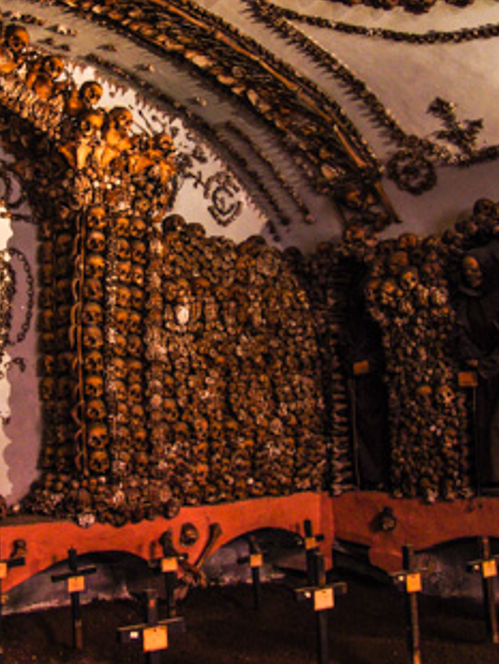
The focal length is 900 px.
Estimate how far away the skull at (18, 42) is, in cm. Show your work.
Opposite edges: (16, 25), (16, 61)
True span ≈ 29.7 cm
Apparent span = 61 - 25 = 36 px
Depth = focal length × true span / apparent span = 900 × 29.7 / 36 = 742.5 cm
